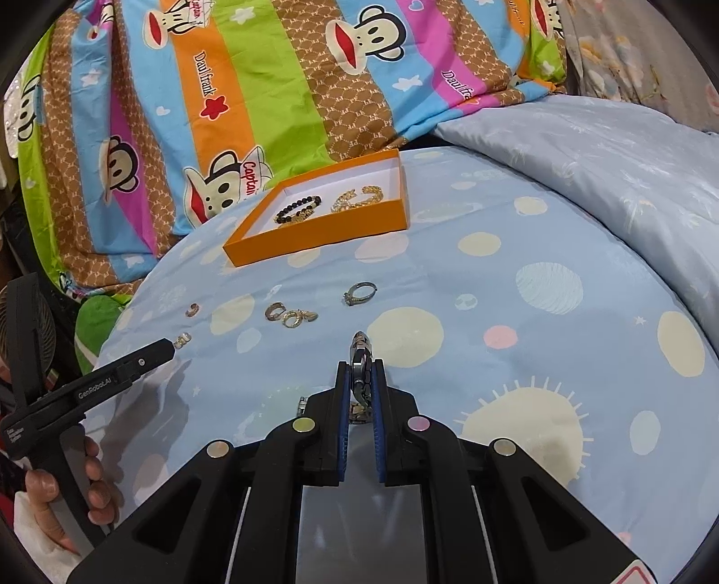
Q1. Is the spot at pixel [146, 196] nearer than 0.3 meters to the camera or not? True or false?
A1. false

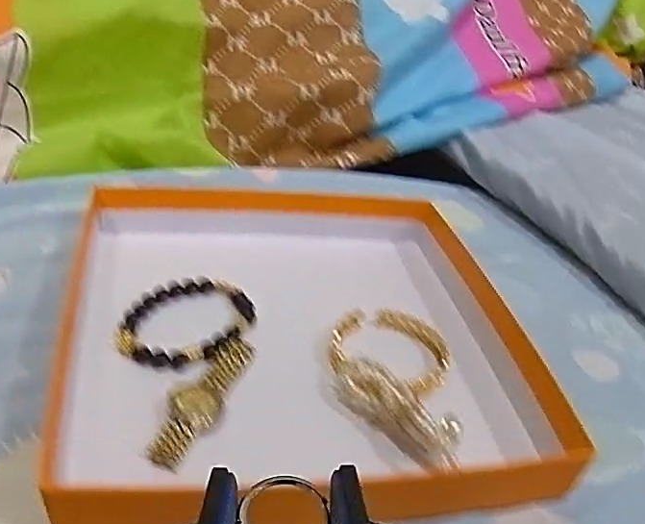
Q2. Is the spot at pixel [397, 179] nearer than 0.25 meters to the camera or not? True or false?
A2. false

